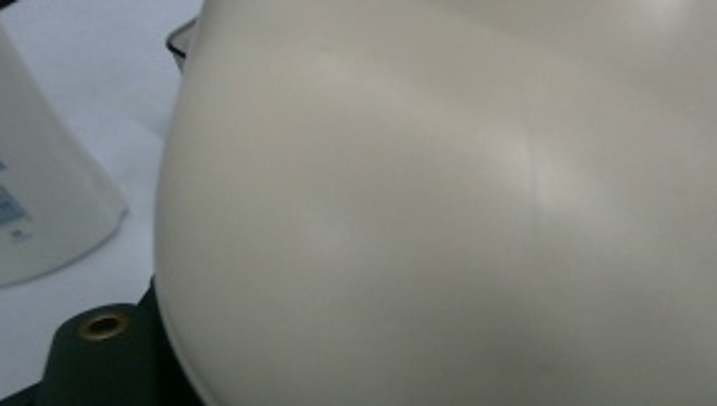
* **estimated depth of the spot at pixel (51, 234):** 29.9 centimeters.
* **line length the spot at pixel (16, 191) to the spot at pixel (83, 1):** 28.1 centimeters.
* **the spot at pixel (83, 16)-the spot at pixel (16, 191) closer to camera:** The spot at pixel (16, 191).
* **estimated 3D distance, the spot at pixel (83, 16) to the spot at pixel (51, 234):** 25.3 centimeters.
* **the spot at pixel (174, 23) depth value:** 45.5 centimeters.
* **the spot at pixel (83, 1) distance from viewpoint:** 47.8 centimeters.
